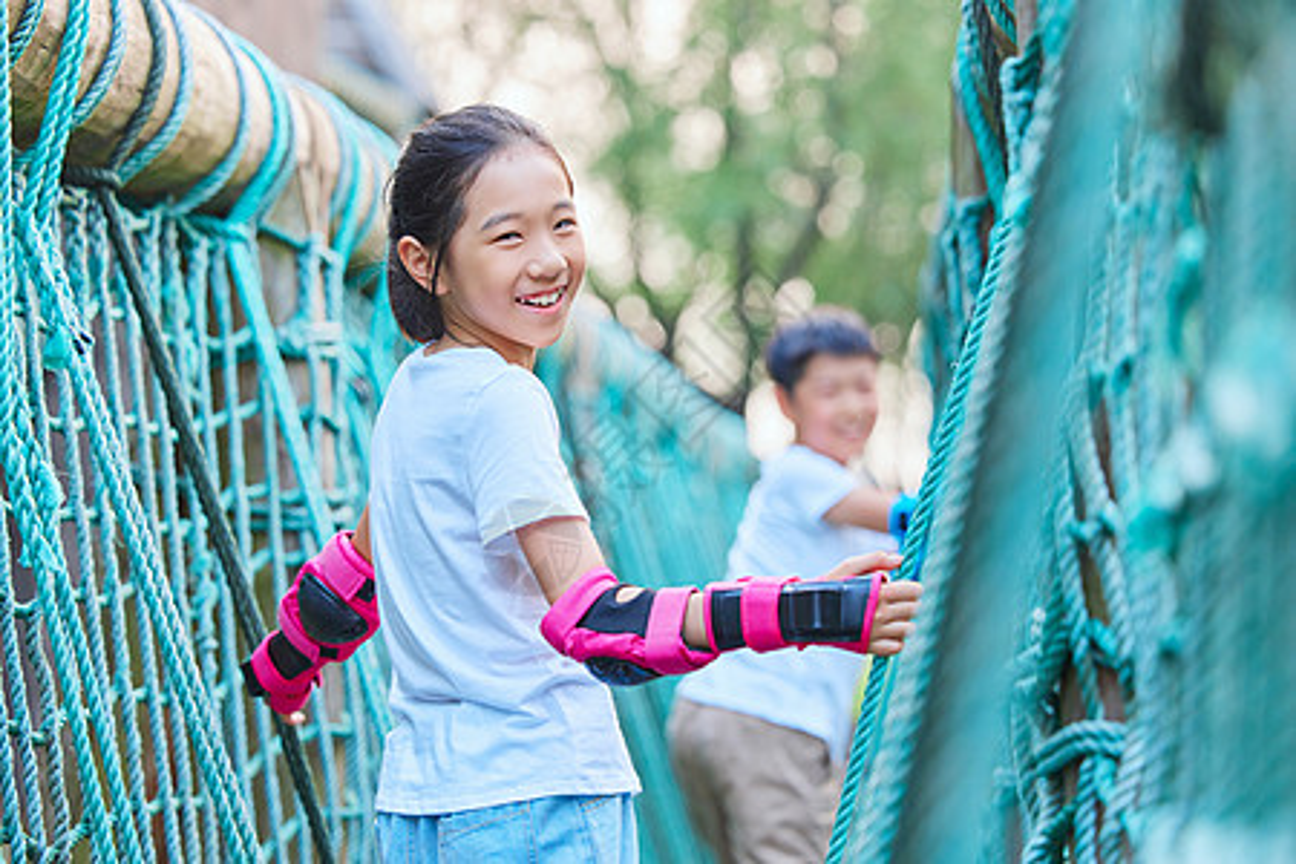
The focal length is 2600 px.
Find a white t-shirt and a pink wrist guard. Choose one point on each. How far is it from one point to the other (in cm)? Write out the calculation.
White t-shirt: at (479, 597), depth ≈ 244.5 cm
Pink wrist guard: at (793, 612), depth ≈ 225.9 cm
Gap across the image ≈ 28.5 cm
Depth gap = 244.5 − 225.9 = 18.6 cm
Total distance = √(gap across the image² + depth gap²) = √(28.5² + 18.6²) = 34.0 cm
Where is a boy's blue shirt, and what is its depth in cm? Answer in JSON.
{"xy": [807, 557], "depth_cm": 393.6}
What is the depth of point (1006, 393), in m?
1.662
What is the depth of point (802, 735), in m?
3.805
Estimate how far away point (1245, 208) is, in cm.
152.3
